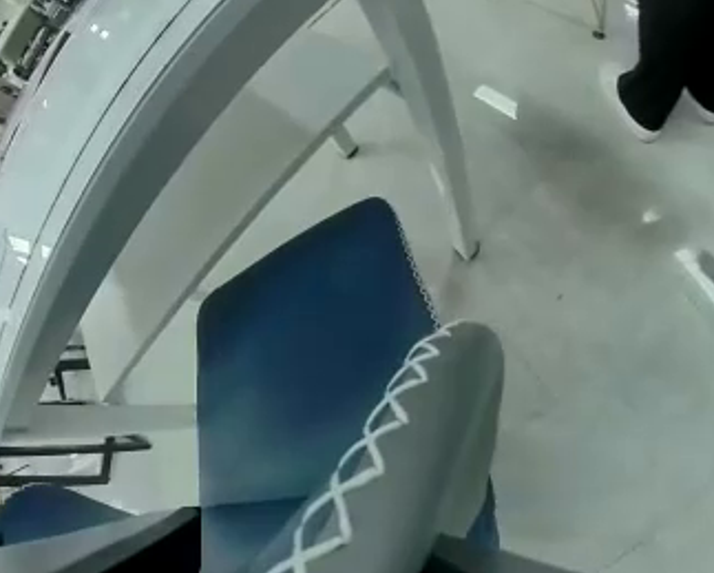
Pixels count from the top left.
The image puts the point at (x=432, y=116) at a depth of 16 inches.
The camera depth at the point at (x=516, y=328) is 31 inches.
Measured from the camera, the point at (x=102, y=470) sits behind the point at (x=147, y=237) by 27 inches.
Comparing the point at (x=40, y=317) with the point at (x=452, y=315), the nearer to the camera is the point at (x=40, y=317).
